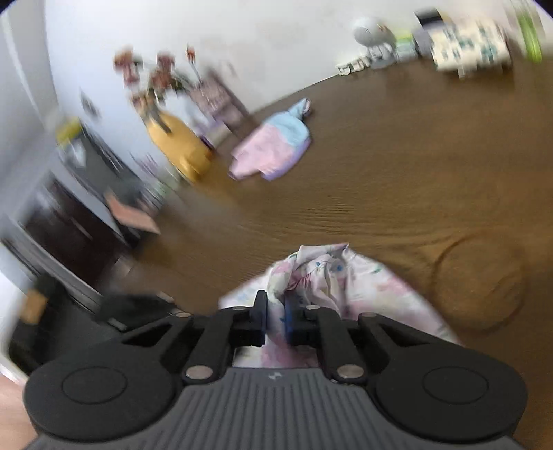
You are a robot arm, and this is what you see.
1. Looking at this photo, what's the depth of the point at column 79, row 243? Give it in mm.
The point at column 79, row 243 sits 2812mm from the camera.
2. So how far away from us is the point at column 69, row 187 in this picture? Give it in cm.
From where the picture was taken, the point at column 69, row 187 is about 260.5cm away.
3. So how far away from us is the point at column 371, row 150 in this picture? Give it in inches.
The distance from the camera to the point at column 371, row 150 is 12.1in.
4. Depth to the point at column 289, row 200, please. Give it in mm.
The camera sees the point at column 289, row 200 at a depth of 352mm.
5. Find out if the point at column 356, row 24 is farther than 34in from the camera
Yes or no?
no
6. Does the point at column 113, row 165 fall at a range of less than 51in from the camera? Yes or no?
no
